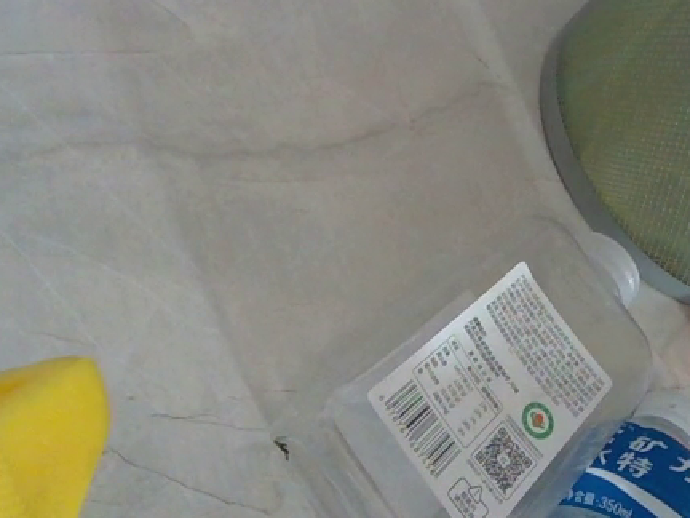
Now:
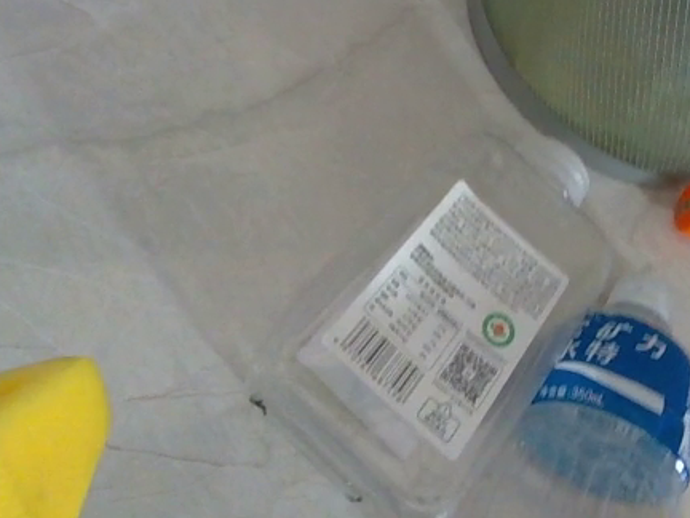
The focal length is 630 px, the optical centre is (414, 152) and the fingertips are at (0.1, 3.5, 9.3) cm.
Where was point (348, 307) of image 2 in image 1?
[398, 366]
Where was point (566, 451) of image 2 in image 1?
out of view
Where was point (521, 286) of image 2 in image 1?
[565, 380]
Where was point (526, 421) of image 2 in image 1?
out of view
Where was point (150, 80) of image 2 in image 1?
[234, 102]
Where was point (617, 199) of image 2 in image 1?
[655, 310]
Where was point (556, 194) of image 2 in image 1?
[609, 293]
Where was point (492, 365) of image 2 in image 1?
[528, 456]
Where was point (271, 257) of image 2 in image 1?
[316, 298]
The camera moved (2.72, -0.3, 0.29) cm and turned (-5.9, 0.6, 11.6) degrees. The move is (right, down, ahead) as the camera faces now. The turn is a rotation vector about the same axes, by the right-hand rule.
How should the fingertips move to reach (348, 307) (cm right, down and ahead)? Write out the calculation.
Same point in image 1: (398, 366)
Lens distortion: small
Corrected for the turn = (398, 366) rotated by (5.9, -0.6, -11.6) degrees = (428, 296)
Parallax in x = 428 − 348 = 80 px
Pixels from centre = 428 − 414 = 14 px
Depth = (focal length × move right − pixels from centre × move ahead) ÷ parallax = (630 × 2.72 − 14 × 0.29) ÷ 80 = (1713.6 − 4.06) ÷ 80 = 1709.54 ÷ 80 = 21.4 cm
Right of the camera = (x − centre x) × depth ÷ focal length = (348 − 414) × 21.4 ÷ 630 = -2.2 cm
Down from the camera = (y − centre y) × depth ÷ focal length = (307 − 152) × 21.4 ÷ 630 = 5.3 cm
From the fingertips = (right, down, depth) − fingertips = (-2.2, 5.3, 21.4) − (0.1, 3.5, 9.3) = (-2.3, 1.8, 12.1) cm
Between the fingers? no
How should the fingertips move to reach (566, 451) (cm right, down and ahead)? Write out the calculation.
Same point in image 1: out of view, so can't triangulate
Estimated depth ≈ 22.6 cm
Right of the camera = (x − centre x) × depth ÷ focal length = (566 − 414) × 22.6 ÷ 630 = 5.5 cm
Down from the camera = (y − centre y) × depth ÷ focal length = (451 − 152) × 22.6 ÷ 630 = 10.7 cm
From the fingertips = (right, down, depth) − fingertips = (5.5, 10.7, 22.6) − (0.1, 3.5, 9.3) = (5.4, 7.2, 13.3) cm
Between the fingers? no
